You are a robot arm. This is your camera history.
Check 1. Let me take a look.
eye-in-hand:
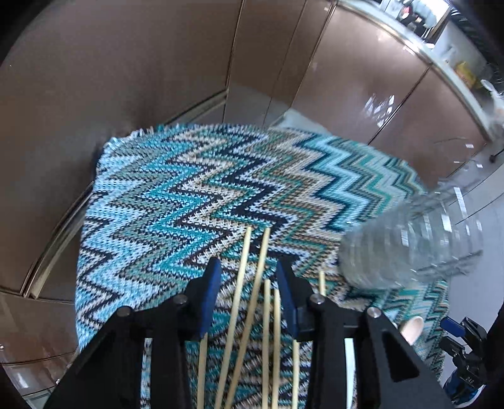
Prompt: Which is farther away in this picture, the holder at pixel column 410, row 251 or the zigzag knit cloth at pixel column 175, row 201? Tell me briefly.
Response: Looks like the zigzag knit cloth.

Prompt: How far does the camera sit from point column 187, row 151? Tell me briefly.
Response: 21.0 centimetres.

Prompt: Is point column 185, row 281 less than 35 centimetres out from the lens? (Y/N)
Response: Y

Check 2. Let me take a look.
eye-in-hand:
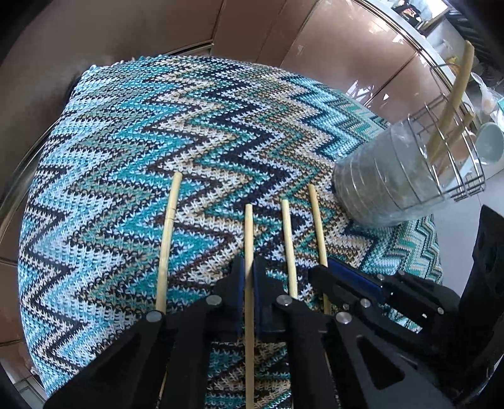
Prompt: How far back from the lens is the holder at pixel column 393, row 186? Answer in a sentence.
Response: It's about 11.0 centimetres away.

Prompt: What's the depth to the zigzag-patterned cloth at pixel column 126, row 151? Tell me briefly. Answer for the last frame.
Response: Roughly 11.8 centimetres.

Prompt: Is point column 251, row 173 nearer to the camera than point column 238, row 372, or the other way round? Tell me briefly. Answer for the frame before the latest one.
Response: Point column 238, row 372, by the look of it.

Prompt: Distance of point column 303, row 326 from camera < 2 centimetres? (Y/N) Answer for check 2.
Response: N

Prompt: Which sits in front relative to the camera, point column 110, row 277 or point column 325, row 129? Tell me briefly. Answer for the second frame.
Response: Should be point column 110, row 277.

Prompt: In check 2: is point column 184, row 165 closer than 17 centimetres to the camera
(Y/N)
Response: Y

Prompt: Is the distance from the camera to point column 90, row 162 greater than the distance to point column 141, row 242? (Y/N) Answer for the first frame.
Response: Y

